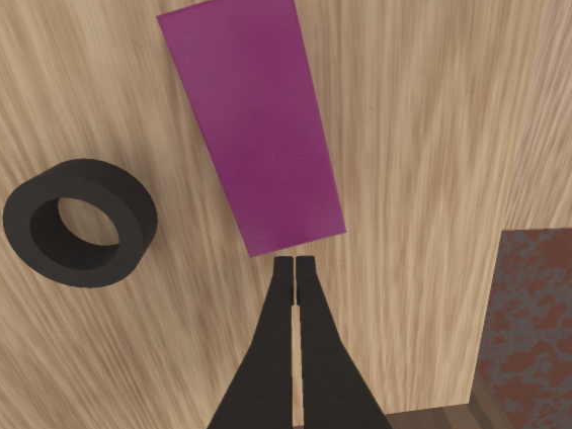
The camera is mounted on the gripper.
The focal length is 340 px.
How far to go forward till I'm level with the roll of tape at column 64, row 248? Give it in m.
0.011 meters.
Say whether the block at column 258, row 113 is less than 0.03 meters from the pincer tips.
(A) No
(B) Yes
A
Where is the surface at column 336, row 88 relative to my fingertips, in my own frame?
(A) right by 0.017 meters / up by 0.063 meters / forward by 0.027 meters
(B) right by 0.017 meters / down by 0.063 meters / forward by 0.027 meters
A
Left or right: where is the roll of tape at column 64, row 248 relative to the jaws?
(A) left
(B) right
A
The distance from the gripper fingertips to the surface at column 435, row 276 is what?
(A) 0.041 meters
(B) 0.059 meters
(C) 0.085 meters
C
